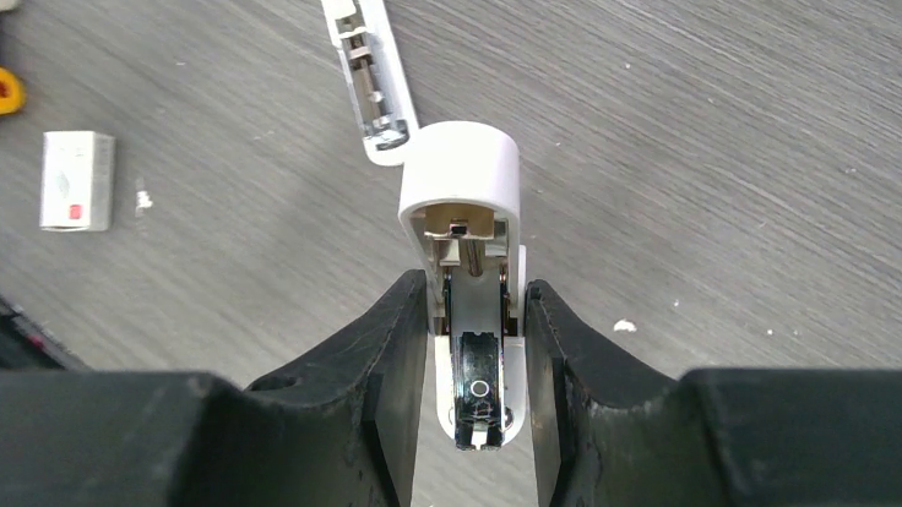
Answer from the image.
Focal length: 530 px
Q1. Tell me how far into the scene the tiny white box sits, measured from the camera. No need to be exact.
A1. 0.30 m

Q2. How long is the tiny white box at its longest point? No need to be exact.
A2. 0.06 m

